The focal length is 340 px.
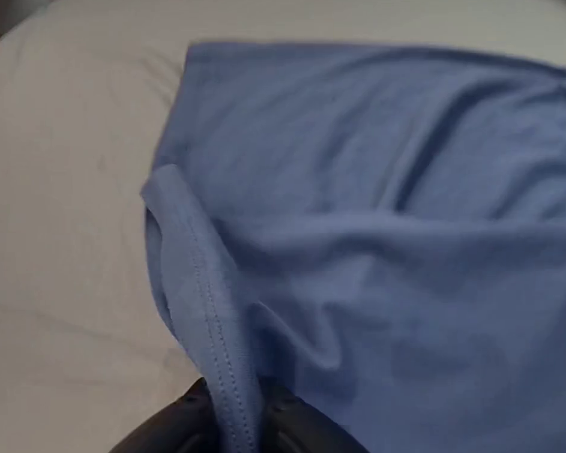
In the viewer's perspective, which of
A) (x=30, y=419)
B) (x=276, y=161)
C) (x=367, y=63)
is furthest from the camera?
(x=367, y=63)

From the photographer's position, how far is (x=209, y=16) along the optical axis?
0.407 meters

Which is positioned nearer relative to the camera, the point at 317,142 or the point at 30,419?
the point at 30,419

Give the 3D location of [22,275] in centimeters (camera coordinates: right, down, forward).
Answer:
(-16.0, 3.0, 16.8)

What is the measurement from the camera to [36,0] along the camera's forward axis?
91.3cm

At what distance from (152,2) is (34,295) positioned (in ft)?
1.880

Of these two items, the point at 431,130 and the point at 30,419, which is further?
the point at 431,130

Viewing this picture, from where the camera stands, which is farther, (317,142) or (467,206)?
(317,142)

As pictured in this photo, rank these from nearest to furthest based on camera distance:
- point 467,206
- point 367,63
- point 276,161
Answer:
1. point 467,206
2. point 276,161
3. point 367,63

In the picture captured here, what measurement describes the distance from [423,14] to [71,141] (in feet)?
1.563

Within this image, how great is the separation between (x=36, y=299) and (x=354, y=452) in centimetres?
18.4

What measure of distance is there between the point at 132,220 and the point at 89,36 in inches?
16.69

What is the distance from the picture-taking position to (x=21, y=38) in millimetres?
519

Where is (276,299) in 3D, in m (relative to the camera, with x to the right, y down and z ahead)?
(-0.003, 0.033, 0.153)

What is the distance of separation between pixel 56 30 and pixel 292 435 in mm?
745

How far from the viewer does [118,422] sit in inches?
4.86

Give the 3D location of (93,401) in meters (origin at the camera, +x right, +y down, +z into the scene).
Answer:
(-0.086, 0.082, 0.128)

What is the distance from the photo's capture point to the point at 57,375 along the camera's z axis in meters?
0.134

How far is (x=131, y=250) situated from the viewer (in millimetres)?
179

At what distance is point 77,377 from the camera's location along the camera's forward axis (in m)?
0.134

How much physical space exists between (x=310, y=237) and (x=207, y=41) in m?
0.286

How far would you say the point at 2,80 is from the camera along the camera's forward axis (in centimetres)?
37.0

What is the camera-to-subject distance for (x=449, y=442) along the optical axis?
0.117m
